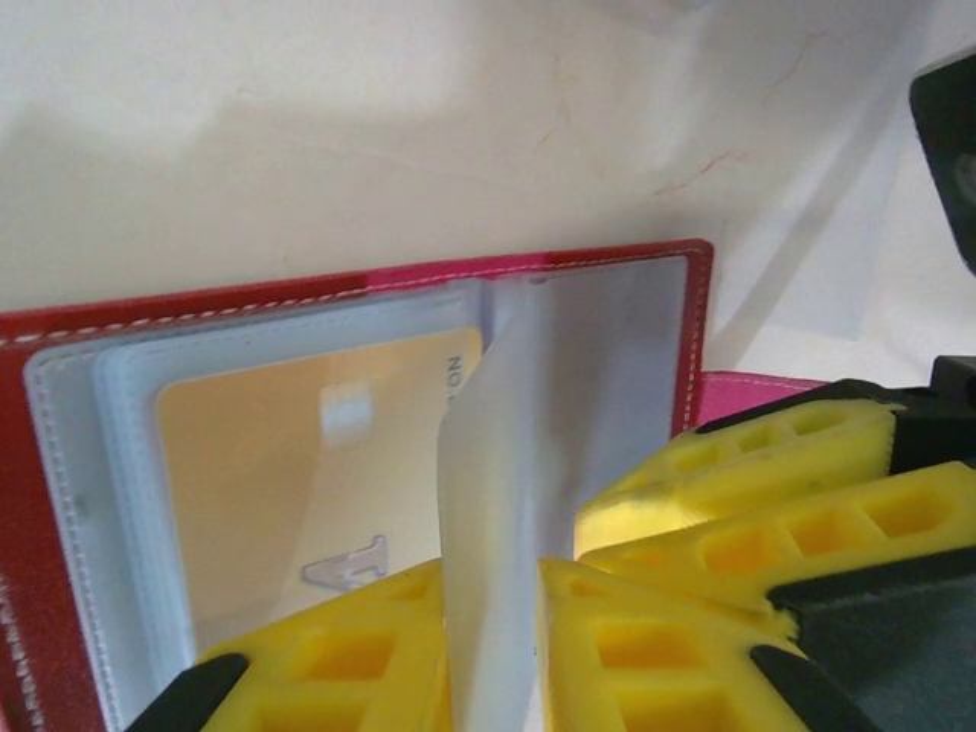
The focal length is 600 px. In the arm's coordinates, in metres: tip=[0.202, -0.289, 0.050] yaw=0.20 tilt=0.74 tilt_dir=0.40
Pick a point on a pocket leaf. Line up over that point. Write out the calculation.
Pocket leaf: pixel (497, 412)
Spot straight below the gripper: (418, 530)
Offset right in the picture ≈ 0.024 m
Offset up in the picture ≈ 0.016 m
Picture right, in the arm's axes = (cos(yaw), sin(yaw)) = (cos(0.20), sin(0.20)) = (0.980, 0.199)
Picture up, in the arm's axes = (-sin(yaw), cos(yaw)) = (-0.199, 0.980)
Move = offset right × picture right + offset up × picture up = 0.024 × (0.980, 0.199) + 0.016 × (-0.199, 0.980) = (0.020, 0.020) m
New position = tip + move = (0.202, -0.289) + (0.020, 0.020) = (0.222, -0.269) m
Length of the move = √(0.020² + 0.020²) = 0.028 m
Lined up before moving (within 0.02 m)? 0.028 ≥ 0.02, so no
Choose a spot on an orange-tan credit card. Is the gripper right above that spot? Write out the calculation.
Orange-tan credit card: pixel (290, 475)
Spot straight below the gripper: (418, 530)
Offset right in the picture ≈ -0.022 m
Offset up in the picture ≈ 0.020 m
Picture right, in the arm's axes = (cos(yaw), sin(yaw)) = (cos(0.20), sin(0.20)) = (0.980, 0.199)
Picture up, in the arm's axes = (-sin(yaw), cos(yaw)) = (-0.199, 0.980)
Move = offset right × picture right + offset up × picture up = -0.022 × (0.980, 0.199) + 0.020 × (-0.199, 0.980) = (-0.026, 0.015) m
New position = tip + move = (0.202, -0.289) + (-0.026, 0.015) = (0.176, -0.274) m
Length of the move = √((-0.026)² + 0.015²) = 0.030 m
Lined up (within 0.02 m)? 0.030 ≥ 0.02, so no
